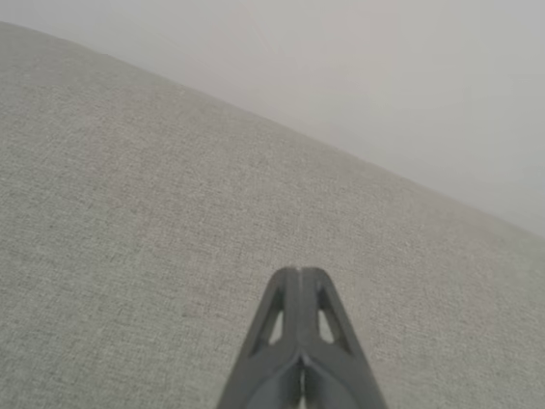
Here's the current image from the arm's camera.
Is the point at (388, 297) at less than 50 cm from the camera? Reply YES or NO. YES
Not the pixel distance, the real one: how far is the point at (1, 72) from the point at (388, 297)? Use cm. around 30.3 cm
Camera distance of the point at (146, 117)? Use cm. around 34.1 cm
